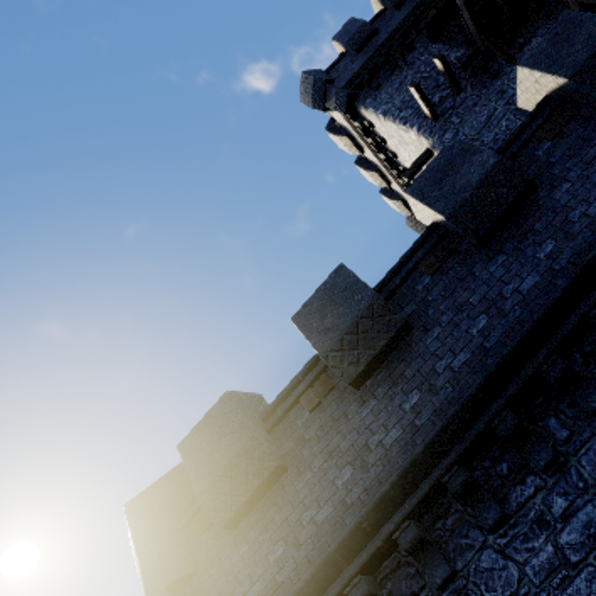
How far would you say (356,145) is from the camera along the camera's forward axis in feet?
80.0

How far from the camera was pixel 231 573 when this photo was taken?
856cm

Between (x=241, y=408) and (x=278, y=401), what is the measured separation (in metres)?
0.64

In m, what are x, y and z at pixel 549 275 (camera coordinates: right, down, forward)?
(3.65, -0.33, 7.33)

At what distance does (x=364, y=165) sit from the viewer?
26303 mm

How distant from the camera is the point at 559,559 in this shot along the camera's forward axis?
616 centimetres

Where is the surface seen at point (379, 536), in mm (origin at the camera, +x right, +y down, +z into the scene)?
(1153, 3230, 7332)

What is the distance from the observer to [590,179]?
7.59 metres

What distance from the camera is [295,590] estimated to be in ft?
25.1

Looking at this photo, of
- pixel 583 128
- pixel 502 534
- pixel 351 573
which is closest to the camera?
pixel 502 534

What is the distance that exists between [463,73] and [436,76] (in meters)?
1.15

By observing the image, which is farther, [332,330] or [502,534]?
[332,330]

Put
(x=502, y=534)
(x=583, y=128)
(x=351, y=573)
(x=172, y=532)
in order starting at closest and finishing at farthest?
(x=502, y=534) < (x=351, y=573) < (x=583, y=128) < (x=172, y=532)

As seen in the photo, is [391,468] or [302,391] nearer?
[391,468]

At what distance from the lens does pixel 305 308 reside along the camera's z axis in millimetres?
9450

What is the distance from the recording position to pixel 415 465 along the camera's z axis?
738 cm

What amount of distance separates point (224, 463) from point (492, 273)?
17.1ft

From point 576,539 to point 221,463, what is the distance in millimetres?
5358

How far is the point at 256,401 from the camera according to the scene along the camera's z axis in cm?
1032

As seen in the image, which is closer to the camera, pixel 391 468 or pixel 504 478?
pixel 504 478

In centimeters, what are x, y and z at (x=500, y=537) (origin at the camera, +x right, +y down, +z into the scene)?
(263, 307, 670)

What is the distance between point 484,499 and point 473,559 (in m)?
0.75

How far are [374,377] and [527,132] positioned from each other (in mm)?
4913
